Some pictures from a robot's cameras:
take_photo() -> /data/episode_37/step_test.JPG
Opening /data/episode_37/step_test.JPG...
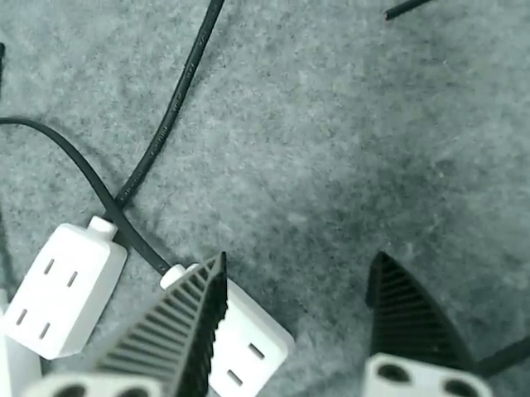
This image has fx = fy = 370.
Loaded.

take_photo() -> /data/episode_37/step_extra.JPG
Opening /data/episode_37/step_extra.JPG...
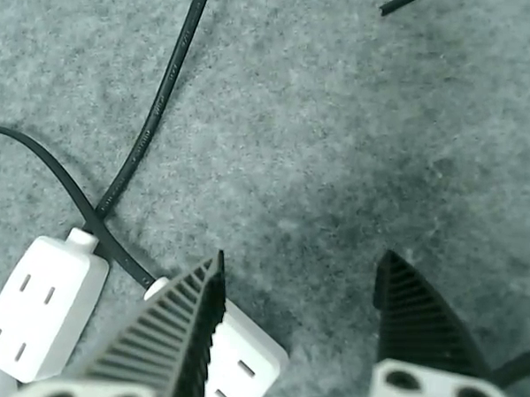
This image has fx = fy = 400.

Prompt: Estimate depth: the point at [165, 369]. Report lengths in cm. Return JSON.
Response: {"answer_cm": 8.0}

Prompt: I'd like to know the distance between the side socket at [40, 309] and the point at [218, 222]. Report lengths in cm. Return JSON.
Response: {"answer_cm": 7.4}

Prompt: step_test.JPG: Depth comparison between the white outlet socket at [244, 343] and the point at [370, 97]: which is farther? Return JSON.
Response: {"answer": "point at [370, 97]"}

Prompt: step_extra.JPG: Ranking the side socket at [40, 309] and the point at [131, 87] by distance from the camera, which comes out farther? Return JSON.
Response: {"answer": "point at [131, 87]"}

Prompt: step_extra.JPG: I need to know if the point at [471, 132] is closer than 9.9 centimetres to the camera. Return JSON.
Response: {"answer": false}

